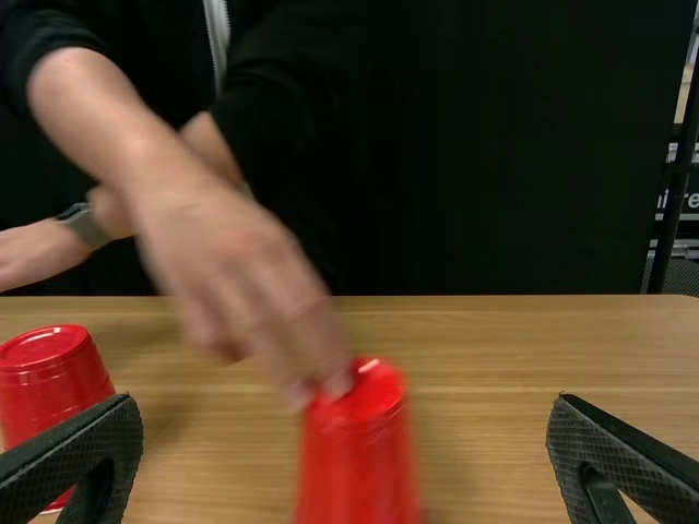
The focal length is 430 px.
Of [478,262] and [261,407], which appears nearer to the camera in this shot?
[261,407]

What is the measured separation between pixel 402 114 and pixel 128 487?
74.8 cm

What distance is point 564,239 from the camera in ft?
3.018

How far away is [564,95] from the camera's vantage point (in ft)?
2.657

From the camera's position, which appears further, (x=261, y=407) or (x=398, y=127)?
(x=398, y=127)

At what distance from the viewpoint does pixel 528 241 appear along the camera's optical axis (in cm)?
90.4

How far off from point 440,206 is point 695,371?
19.06 inches

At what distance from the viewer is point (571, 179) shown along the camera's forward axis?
0.869m

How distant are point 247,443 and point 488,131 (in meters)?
0.703

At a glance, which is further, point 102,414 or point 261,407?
point 261,407

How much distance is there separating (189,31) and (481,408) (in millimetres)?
597

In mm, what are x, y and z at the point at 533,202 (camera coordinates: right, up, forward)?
(395, 127, 874)

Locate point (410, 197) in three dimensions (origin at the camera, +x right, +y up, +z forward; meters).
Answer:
(0.129, 0.127, 0.808)

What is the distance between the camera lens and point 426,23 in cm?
72.6

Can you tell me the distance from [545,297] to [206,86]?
1.899ft

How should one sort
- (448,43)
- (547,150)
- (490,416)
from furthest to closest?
(547,150) > (448,43) > (490,416)

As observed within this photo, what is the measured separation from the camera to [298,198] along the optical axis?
2.171 ft

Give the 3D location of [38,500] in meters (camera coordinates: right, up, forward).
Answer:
(-0.047, -0.037, 0.065)

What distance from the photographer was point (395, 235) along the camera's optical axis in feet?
2.509

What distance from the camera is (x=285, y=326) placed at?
236 millimetres

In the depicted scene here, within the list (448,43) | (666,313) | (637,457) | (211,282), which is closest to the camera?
(637,457)

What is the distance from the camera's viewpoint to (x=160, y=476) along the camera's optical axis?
333mm
